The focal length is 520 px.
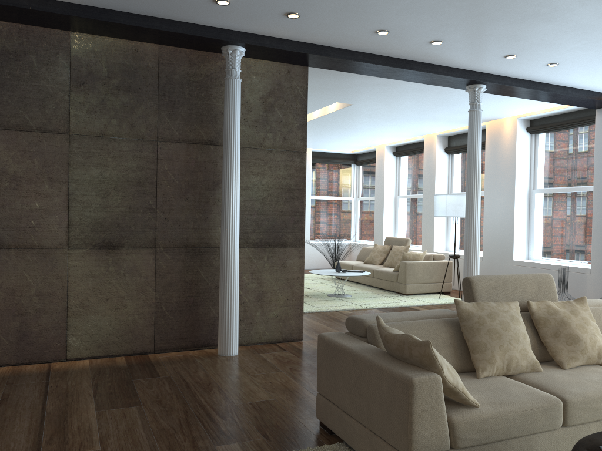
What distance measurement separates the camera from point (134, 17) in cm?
436

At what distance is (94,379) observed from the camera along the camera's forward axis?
4.14 m

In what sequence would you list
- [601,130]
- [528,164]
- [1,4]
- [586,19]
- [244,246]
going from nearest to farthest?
[1,4]
[586,19]
[244,246]
[601,130]
[528,164]

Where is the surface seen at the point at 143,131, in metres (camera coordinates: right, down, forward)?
(-1.46, -0.87, 4.83)

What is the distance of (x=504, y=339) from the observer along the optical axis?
3.16 metres

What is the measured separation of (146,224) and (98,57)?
60.7 inches

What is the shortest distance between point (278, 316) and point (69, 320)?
6.53 feet

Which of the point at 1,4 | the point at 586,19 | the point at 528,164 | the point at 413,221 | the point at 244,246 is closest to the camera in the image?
the point at 1,4

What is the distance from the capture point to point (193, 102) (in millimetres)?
5010

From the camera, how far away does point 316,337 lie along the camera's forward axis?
225 inches

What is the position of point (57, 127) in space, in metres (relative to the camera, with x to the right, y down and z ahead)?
(-2.12, -0.86, 4.53)

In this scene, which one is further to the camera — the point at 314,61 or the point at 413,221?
the point at 413,221

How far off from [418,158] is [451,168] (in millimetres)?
1143

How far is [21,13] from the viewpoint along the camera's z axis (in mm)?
4134

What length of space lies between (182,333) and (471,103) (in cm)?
413

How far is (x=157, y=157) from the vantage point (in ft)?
16.0

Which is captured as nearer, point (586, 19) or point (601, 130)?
point (586, 19)

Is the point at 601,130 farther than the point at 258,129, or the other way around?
the point at 601,130

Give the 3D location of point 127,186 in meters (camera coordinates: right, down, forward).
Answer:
(-1.59, -0.36, 4.78)

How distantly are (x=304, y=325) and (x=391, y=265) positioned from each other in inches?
153

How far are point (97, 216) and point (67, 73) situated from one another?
1.28 metres

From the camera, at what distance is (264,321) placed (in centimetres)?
536

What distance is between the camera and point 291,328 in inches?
216
